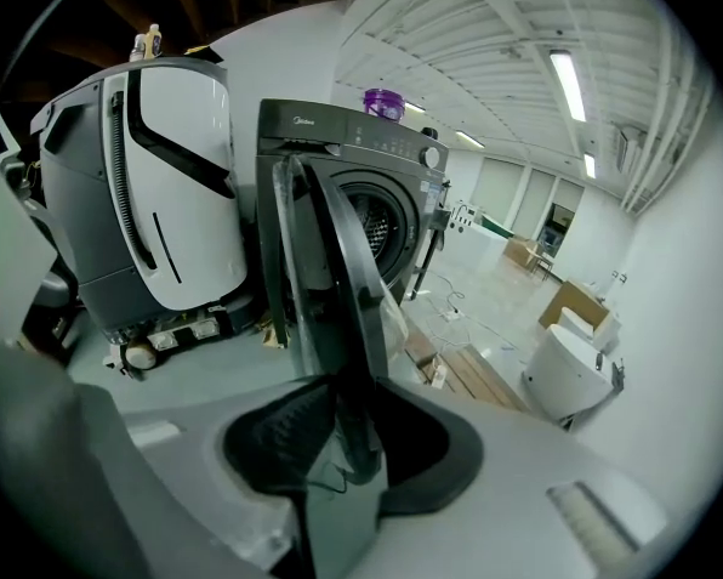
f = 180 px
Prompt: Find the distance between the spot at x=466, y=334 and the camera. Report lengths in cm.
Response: around 142.5 centimeters

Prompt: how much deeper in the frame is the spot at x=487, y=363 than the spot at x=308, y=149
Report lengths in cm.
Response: around 73.0 centimeters

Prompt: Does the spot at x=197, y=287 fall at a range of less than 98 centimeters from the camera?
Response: yes

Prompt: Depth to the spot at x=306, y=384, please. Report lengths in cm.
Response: around 8.4 centimeters

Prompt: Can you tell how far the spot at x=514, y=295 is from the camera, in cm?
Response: around 220.4 centimeters

